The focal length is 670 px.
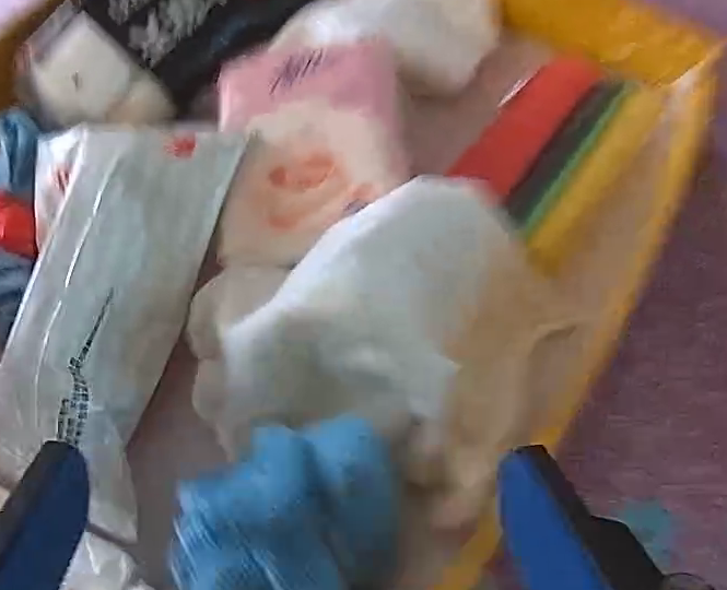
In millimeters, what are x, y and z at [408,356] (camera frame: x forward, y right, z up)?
(145, 10, -13)

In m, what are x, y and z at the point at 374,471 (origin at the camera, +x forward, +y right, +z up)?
(0.134, 0.003, -0.036)

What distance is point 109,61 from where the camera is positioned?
0.670ft

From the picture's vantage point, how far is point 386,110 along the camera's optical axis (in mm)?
190

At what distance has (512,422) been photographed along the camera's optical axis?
0.160m

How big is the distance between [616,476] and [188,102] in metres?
0.177

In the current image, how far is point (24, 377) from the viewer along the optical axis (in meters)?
0.140

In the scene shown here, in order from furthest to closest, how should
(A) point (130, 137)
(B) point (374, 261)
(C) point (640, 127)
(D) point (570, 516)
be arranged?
(C) point (640, 127) → (A) point (130, 137) → (B) point (374, 261) → (D) point (570, 516)

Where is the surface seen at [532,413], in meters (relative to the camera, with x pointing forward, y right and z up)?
(0.164, 0.043, -0.030)

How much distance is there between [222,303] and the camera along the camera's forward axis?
167 millimetres

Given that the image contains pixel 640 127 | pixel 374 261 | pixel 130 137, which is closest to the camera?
pixel 374 261

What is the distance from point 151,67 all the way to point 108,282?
0.090m

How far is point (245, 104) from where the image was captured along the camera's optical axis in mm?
196

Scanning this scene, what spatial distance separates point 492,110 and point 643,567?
0.161 metres

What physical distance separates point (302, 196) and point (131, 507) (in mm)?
93

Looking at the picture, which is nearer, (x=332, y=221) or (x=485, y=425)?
(x=485, y=425)

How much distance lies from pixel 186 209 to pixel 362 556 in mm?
100

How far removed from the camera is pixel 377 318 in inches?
5.68

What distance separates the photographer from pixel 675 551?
15.8 centimetres

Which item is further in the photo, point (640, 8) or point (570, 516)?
point (640, 8)

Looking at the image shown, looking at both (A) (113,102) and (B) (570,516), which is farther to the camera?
(A) (113,102)

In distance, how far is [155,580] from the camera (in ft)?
0.527

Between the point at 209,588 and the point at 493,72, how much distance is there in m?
0.183
